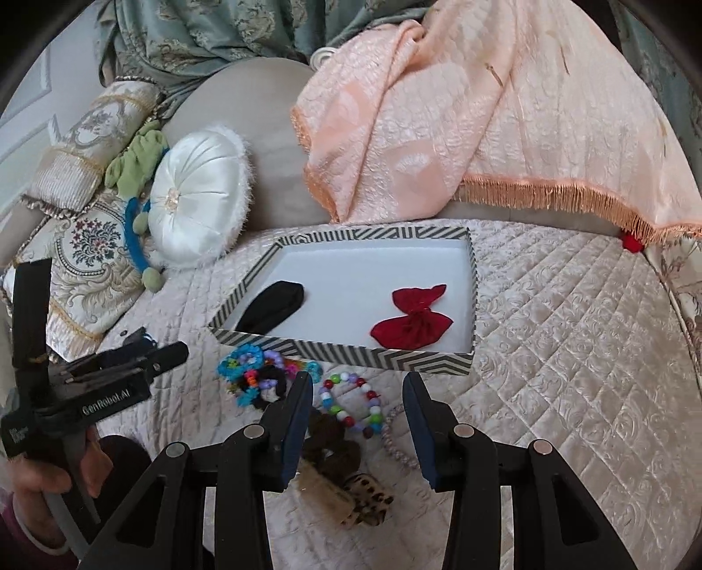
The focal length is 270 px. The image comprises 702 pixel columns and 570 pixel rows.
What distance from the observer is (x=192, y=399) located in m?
0.28

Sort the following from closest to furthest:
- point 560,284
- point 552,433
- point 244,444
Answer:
1. point 244,444
2. point 552,433
3. point 560,284

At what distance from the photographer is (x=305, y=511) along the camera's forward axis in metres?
0.17

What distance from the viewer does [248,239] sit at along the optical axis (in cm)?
62.6

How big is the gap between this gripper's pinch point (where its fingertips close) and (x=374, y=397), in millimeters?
120

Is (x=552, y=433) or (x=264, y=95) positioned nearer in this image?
(x=552, y=433)

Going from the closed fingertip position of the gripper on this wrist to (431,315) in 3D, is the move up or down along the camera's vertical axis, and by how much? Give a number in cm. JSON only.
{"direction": "up", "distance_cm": 3.2}

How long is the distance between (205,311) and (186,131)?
632 millimetres

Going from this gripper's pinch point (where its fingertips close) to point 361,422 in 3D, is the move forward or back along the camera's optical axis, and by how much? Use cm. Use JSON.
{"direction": "forward", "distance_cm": 10.0}

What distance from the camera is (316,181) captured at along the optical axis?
0.50 m

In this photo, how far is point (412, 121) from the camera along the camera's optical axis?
0.38 meters

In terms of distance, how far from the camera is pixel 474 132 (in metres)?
0.33

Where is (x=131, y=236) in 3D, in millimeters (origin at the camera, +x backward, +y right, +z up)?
(-569, -645, 217)

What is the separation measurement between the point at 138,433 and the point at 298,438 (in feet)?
1.20

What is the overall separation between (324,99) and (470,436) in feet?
1.98

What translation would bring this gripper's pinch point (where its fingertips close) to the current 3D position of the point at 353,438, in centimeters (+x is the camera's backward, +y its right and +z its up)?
(-8.6, -0.1, -7.2)

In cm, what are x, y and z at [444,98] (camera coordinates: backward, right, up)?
(-33.7, 15.5, 36.3)

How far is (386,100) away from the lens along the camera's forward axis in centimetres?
38.8

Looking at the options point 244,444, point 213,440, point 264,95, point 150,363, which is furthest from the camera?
point 264,95

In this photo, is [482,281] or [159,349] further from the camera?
[482,281]

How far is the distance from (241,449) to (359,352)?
0.625ft

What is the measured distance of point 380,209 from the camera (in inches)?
19.52

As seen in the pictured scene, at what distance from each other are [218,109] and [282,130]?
0.24 meters

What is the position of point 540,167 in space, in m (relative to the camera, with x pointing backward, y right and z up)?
(-0.315, 0.304, 0.234)

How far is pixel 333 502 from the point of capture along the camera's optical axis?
0.15 metres

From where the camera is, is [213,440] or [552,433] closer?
[552,433]

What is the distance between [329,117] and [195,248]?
0.41 metres
